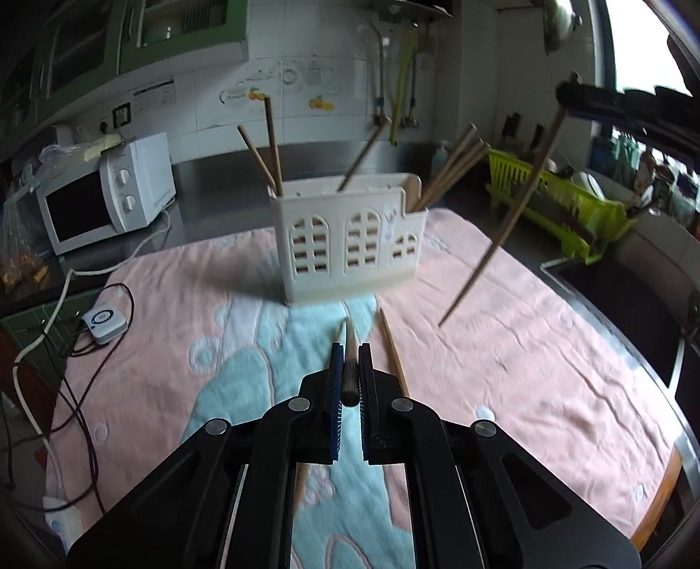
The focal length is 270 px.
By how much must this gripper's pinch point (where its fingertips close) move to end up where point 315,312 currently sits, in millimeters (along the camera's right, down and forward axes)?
(-46, 1, 199)

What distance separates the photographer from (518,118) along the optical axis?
2.620 feet

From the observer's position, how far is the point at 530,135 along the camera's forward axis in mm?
780

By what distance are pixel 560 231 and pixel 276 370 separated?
0.69 meters

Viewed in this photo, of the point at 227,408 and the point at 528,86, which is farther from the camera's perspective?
the point at 528,86

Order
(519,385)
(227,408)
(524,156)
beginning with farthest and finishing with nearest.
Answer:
1. (524,156)
2. (519,385)
3. (227,408)

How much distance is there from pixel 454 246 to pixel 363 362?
428 millimetres

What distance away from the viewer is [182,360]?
253 mm

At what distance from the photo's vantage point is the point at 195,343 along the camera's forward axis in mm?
276

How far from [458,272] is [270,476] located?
41.1 cm

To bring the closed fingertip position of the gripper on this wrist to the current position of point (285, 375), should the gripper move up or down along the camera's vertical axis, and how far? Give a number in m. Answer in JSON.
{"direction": "down", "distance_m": 0.058}

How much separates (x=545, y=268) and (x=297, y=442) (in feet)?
1.95

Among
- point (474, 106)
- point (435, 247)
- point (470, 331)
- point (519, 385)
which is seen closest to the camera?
point (519, 385)

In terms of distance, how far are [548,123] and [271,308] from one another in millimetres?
1108

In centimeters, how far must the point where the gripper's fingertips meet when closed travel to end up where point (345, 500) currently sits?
13.6

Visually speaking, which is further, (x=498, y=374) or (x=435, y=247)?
(x=435, y=247)

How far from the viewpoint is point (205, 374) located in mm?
244

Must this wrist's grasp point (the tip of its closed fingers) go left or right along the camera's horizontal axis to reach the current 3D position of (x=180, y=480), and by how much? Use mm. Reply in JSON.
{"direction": "left", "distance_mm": 43}

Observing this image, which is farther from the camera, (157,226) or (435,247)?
(157,226)

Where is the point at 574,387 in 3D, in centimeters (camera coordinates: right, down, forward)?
(26.7, 12.5, 22.5)

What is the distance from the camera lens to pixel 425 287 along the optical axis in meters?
0.38

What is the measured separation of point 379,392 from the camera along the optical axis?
0.09m

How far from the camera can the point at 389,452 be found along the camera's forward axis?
6.5cm

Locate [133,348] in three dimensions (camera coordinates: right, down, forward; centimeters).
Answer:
(-28.1, 8.3, 25.3)

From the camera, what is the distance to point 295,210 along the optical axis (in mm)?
266

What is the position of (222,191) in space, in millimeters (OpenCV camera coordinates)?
(-445, -312, 807)
